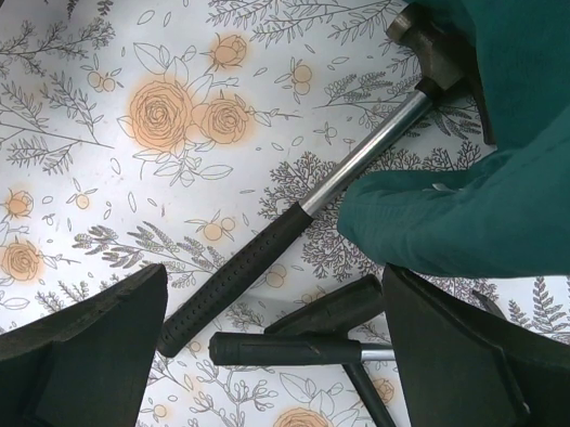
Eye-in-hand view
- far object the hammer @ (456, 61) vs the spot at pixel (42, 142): spot at pixel (42, 142)
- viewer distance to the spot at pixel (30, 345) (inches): 3.0
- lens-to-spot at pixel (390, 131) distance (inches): 8.9
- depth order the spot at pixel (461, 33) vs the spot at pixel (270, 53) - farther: spot at pixel (270, 53)
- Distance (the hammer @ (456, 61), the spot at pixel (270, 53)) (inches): 3.9
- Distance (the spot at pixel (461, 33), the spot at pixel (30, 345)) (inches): 8.5
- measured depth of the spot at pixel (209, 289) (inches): 9.9
